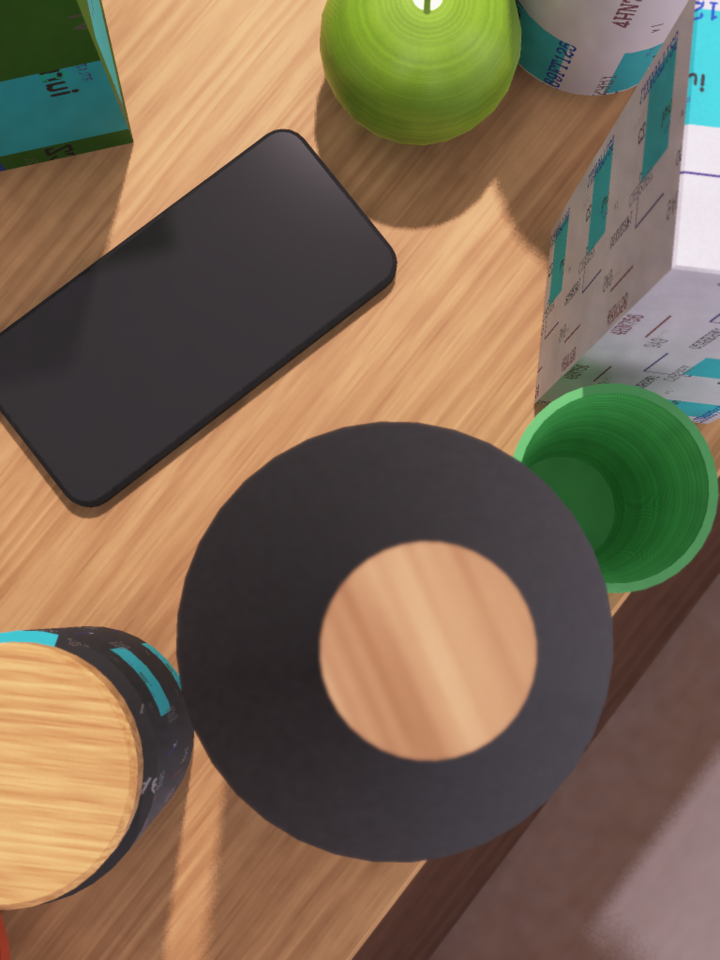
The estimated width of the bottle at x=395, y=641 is 8.7 cm.
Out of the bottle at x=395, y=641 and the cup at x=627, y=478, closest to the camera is the bottle.
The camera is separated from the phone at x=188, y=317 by 48.5 cm.
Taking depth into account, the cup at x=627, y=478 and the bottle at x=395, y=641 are 30.9 cm apart.
